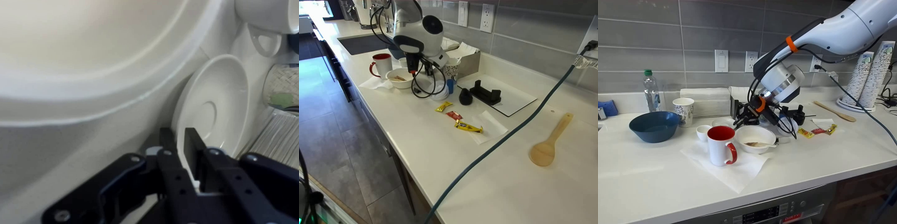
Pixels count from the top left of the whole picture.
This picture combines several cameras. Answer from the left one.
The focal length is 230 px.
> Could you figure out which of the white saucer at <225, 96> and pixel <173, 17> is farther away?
The white saucer at <225, 96>
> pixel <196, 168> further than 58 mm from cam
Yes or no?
Yes
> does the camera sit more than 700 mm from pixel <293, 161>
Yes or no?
No
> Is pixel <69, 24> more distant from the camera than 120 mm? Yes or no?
No
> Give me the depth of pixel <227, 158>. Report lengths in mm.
~124 mm
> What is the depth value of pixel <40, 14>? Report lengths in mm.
~93 mm
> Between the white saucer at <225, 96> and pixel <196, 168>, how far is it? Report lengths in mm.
~103 mm
